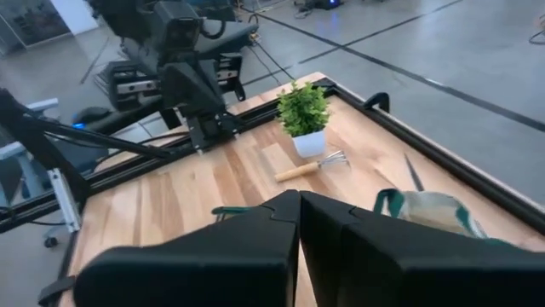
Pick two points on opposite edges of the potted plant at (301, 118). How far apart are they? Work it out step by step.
Actual size: about 9.6 cm
Edge pixels: (281, 121), (328, 115)
Size in the image = sqrt((328 - 281)^2 + (121 - 115)^2) = 47 px
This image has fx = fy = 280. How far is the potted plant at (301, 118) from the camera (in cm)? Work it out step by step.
Depth = focal length * actual size / size in the image = 280 * 9.6 / 47 = 57.2 cm
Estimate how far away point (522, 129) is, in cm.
171.9
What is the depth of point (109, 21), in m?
0.344
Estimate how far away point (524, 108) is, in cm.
185.1
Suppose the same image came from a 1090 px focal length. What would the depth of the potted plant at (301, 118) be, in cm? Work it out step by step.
Depth = focal length * actual size / size in the image = 1090 * 9.6 / 47 = 222.6 cm
